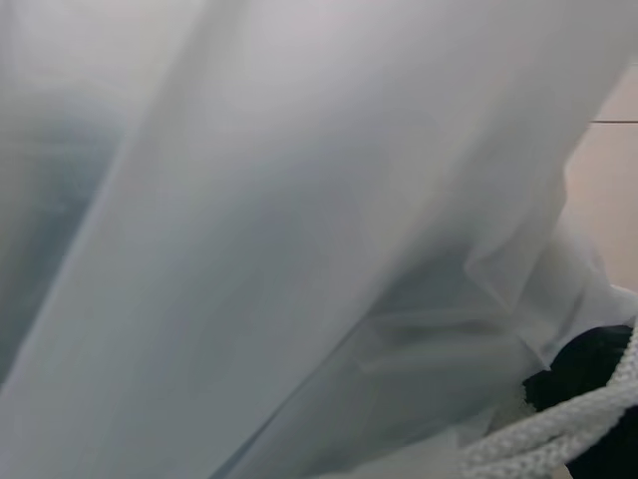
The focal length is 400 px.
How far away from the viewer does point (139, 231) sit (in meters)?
0.157

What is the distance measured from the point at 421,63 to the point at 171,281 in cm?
13.1

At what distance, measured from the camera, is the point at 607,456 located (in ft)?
0.323

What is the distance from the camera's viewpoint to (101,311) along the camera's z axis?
153 mm

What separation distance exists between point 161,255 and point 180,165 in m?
0.038

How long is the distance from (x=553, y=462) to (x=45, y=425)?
0.546 feet

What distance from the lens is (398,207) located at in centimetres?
14.5

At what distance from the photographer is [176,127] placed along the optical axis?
0.164 m

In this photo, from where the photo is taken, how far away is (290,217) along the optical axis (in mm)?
149

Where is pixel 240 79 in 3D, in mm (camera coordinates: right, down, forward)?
(-31, -67, 163)

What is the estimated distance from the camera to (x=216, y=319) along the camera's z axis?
14.6cm

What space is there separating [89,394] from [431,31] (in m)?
0.195

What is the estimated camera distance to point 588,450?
0.339ft

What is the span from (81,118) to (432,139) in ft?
0.545

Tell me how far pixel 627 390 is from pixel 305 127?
126mm

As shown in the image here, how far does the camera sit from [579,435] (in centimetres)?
9.5

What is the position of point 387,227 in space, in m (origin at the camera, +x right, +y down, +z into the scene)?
(0.027, -0.005, 0.144)

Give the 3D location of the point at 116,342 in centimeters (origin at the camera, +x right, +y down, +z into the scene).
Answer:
(-7.5, 3.9, 14.8)
